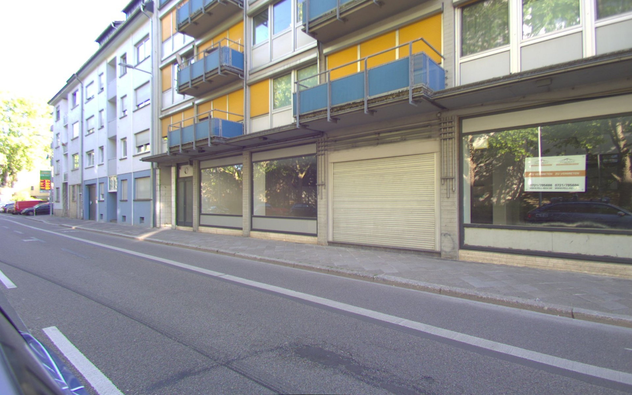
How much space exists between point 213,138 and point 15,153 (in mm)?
88730

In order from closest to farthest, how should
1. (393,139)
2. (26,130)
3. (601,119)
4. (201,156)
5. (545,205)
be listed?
1. (601,119)
2. (393,139)
3. (201,156)
4. (545,205)
5. (26,130)

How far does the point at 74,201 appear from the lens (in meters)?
31.1

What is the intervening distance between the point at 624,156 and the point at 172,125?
19.8 m

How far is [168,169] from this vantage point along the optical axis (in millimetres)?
18827

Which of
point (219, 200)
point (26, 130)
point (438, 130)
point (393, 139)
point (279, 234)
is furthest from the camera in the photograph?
point (26, 130)

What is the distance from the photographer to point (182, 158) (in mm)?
16379

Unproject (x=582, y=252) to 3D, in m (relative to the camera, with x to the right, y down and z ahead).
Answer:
(5.23, 1.05, 6.34)

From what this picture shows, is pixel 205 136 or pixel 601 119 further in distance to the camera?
pixel 205 136

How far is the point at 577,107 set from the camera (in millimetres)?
6409

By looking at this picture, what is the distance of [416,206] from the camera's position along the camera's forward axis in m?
8.54

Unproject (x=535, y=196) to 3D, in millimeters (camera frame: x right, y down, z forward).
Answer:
(12147, -10, 17755)

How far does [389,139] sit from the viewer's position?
8.96m

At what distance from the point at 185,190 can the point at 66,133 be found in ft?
87.8

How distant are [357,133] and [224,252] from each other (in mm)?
5351

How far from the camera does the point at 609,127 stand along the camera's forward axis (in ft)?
23.3

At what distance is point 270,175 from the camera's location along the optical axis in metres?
19.2

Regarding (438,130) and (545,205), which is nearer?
(438,130)

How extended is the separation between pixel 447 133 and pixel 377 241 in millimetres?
3350

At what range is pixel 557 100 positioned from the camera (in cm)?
656

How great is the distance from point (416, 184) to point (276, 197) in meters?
12.0

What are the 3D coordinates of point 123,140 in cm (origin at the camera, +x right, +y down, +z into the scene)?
(-1291, -376, 2260)

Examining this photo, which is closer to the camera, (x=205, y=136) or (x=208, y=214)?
(x=205, y=136)
